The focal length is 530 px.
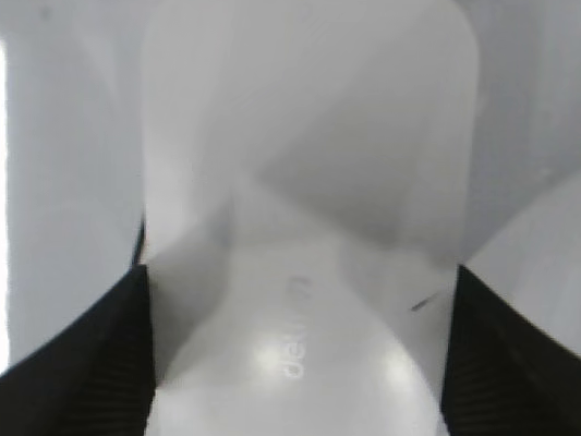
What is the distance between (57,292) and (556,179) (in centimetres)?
12.1

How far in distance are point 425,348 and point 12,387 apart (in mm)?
71

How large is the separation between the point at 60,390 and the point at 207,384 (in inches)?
1.54

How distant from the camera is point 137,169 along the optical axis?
12.4 cm

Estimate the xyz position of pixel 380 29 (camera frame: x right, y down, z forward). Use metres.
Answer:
(0.015, -0.031, 0.086)

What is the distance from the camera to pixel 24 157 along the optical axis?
126 millimetres

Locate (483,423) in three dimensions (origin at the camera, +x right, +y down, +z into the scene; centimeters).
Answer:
(3.1, 3.3, 9.0)

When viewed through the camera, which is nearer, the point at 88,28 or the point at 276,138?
the point at 276,138

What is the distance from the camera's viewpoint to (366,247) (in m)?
0.098

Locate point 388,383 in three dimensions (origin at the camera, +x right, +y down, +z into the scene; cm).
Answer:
(1.9, 3.2, 10.8)

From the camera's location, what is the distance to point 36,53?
0.380ft

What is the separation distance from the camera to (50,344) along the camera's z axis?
8.7 cm

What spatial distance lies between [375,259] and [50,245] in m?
0.083

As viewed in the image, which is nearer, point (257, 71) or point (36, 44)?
point (257, 71)

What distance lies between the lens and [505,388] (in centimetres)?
8.0

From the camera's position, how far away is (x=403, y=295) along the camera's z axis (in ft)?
0.331

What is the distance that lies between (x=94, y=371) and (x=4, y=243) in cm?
7.1

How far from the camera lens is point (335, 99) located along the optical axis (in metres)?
0.089

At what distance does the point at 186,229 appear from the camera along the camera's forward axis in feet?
0.321
